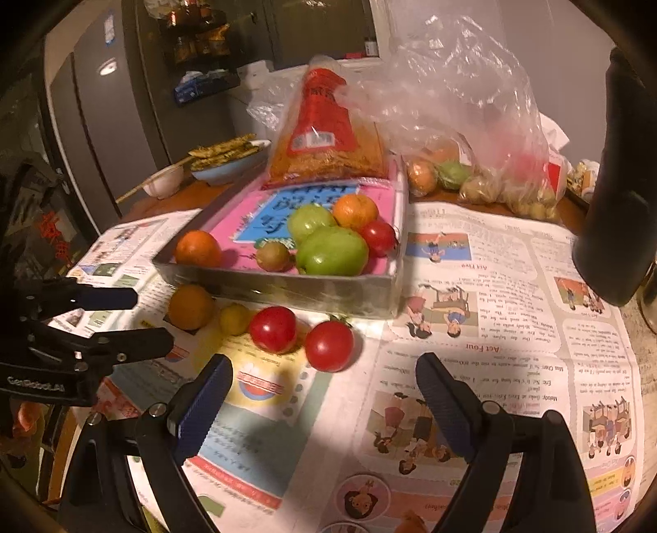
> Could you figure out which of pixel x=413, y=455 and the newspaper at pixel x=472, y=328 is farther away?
The newspaper at pixel x=472, y=328
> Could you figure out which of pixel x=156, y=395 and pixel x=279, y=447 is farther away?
Pixel x=156, y=395
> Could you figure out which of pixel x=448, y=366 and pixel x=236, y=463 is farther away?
Pixel x=448, y=366
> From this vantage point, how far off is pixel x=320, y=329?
Approximately 14.4 cm
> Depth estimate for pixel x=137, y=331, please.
Approximately 11.3 cm
